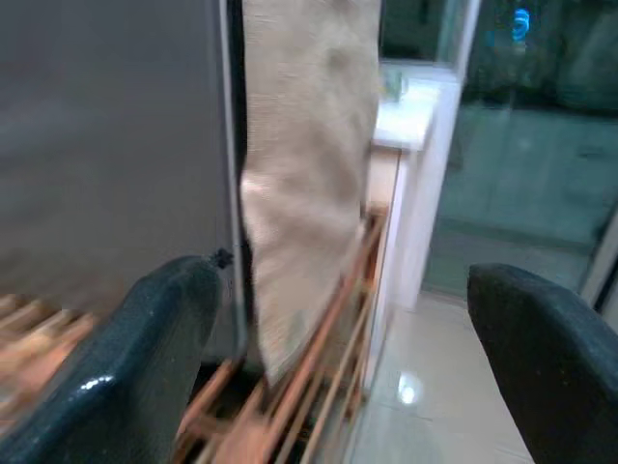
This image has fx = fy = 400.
Of the surface at (328,234) and the surface at (351,425), which is a longer way from the camera?
surface at (351,425)
Can you tell me which is farther away, the surface at (498,368) or the surface at (595,343)?
surface at (498,368)
what is distance between the surface at (253,292) and the surface at (351,425)
Answer in millimetres. Leave out the unit.
823
how far is it the surface at (328,234) to the surface at (595,343)
Answer in millimetres. Leave out the unit.
285
